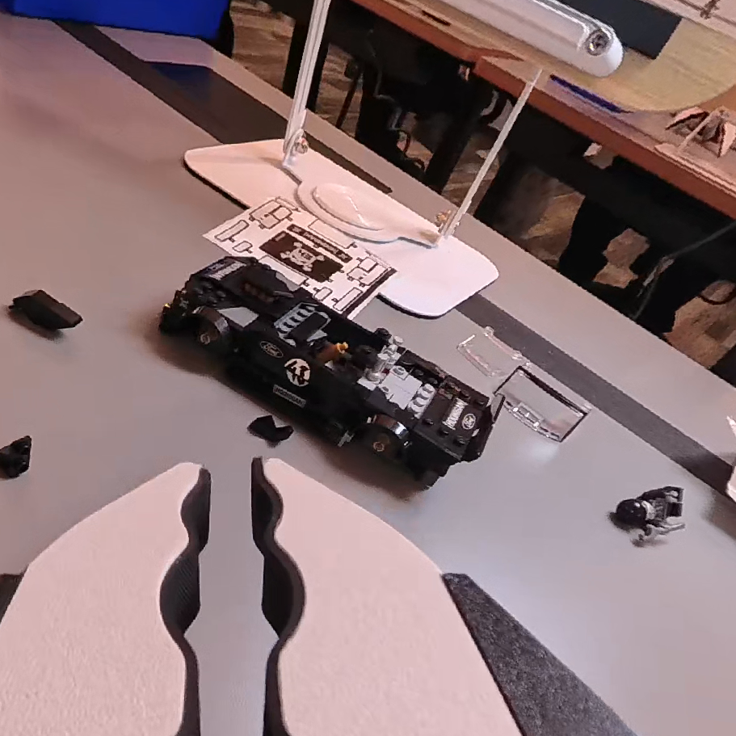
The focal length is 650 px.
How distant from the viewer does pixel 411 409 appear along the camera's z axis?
312 millimetres

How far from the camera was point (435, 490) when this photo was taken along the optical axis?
0.313 metres

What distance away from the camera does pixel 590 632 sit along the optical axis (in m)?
0.279

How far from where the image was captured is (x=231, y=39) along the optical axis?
2.521 meters

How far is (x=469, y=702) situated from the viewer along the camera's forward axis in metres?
0.073

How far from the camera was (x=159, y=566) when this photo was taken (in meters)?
0.088

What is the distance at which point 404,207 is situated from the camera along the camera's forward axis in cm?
61.0

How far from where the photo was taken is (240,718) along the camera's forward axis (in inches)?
6.85

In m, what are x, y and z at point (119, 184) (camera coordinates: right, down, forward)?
(-0.164, -0.113, 0.428)

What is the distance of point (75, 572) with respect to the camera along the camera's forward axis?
8.5 cm

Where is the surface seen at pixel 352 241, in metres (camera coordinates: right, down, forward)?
(-0.018, -0.080, 0.483)
